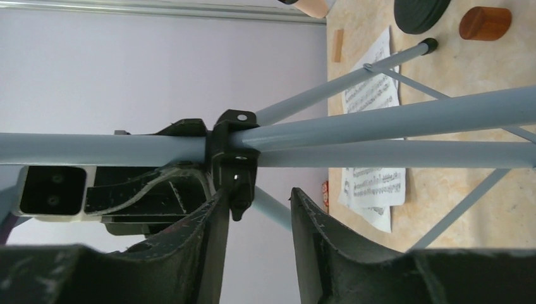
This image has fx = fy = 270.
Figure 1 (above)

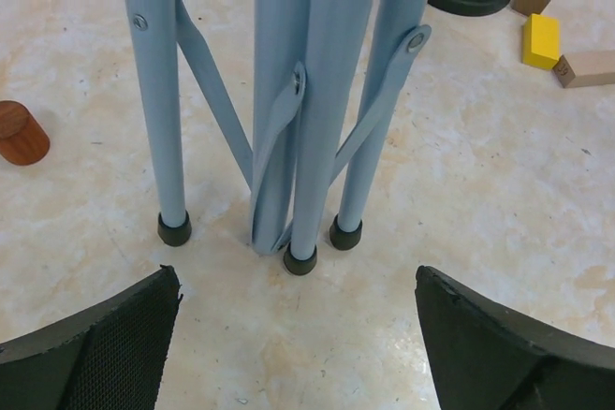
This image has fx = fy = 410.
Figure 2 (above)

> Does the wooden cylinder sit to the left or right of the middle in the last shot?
left
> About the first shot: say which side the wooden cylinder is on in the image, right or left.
right
